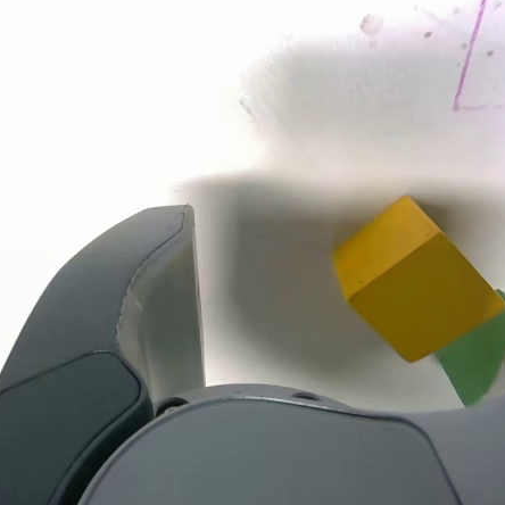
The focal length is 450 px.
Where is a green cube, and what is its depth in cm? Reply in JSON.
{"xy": [478, 358], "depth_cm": 18.4}
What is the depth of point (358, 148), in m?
0.175
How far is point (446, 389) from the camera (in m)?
0.219
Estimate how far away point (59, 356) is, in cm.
7.6
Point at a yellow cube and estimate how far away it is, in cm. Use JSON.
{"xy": [414, 280], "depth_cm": 15.3}
